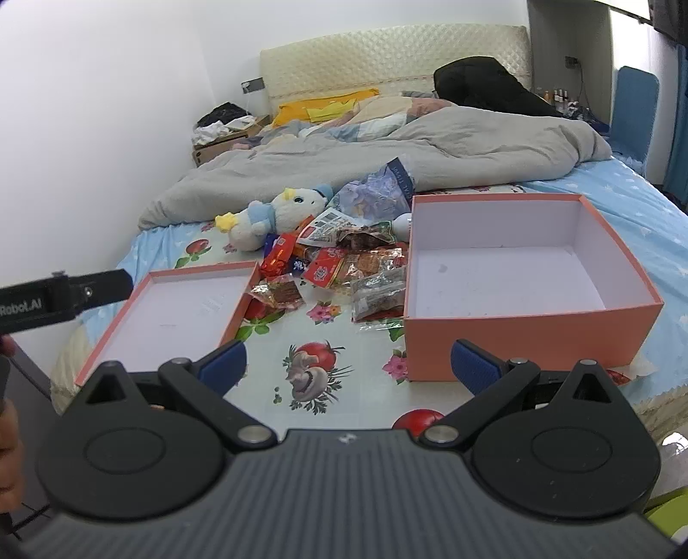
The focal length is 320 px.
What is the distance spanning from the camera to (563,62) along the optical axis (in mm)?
1500

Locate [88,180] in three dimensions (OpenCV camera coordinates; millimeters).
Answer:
(-1167, -384, 1038)

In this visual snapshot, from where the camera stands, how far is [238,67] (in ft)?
6.275

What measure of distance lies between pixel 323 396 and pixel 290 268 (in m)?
0.301

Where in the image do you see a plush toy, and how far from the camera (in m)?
[275,215], 0.686 m

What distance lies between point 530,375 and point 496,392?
0.049 ft

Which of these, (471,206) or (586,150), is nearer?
(471,206)

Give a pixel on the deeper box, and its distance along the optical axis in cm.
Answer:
(516,275), 51.1 cm

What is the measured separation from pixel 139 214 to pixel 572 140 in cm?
190.2

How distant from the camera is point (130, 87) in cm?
122.3

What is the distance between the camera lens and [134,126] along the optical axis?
4.294ft

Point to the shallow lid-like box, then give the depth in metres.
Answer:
[181, 310], 0.586 metres

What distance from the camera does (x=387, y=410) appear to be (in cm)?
36.6

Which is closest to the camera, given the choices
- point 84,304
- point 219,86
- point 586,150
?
point 84,304

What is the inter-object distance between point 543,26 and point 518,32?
8.33 inches

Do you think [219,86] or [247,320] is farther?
[219,86]

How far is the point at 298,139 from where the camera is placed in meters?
1.096

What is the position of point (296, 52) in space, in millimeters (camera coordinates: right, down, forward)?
(-348, -1417, 1760)

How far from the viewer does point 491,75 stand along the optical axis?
106.4cm

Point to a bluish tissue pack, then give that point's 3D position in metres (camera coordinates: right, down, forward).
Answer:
(374, 194), at (0.056, -0.155, 0.674)

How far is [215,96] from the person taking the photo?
2.064 meters
